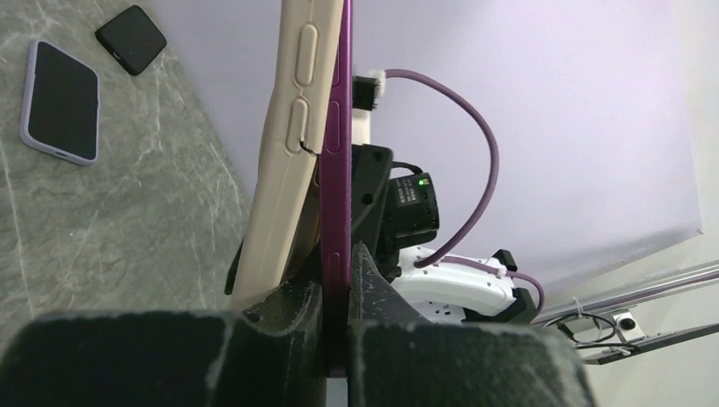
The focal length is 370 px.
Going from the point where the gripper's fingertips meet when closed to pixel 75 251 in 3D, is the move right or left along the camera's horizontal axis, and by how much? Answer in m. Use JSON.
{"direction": "left", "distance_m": 0.297}

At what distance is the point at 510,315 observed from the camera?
1.481 feet

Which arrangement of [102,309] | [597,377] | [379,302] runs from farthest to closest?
[597,377] → [102,309] → [379,302]

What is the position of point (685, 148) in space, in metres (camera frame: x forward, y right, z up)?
(0.736, 0.665, 0.116)

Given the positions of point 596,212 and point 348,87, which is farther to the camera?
point 596,212

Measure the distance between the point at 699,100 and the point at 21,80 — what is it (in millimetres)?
1085

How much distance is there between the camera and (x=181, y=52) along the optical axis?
0.742 meters

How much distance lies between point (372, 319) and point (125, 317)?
1.96 inches

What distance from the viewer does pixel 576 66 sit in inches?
27.14

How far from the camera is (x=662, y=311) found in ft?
2.922

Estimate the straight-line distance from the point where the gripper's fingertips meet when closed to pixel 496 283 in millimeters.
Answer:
351

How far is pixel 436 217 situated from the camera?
1.072ft

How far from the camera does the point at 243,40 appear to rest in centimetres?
72.1

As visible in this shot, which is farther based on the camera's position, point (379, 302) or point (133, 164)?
point (133, 164)

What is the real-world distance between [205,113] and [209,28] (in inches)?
6.62

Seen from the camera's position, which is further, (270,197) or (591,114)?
(591,114)

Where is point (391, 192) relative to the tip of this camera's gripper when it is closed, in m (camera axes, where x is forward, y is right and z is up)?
(0.178, 0.035, 0.029)

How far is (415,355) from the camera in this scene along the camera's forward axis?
0.105ft

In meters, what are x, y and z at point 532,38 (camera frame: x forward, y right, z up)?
(0.676, 0.325, 0.312)

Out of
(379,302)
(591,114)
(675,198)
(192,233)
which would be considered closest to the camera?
(379,302)

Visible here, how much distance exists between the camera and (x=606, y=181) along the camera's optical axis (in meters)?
0.761

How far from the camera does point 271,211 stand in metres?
0.092

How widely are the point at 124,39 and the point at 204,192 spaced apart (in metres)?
0.265

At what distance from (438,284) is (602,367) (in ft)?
2.908

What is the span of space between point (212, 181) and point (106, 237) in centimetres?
25.5

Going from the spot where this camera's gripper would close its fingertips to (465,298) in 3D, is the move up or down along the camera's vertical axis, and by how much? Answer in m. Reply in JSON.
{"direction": "down", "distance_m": 0.094}

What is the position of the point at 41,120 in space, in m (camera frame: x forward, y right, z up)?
(0.394, -0.346, 0.092)
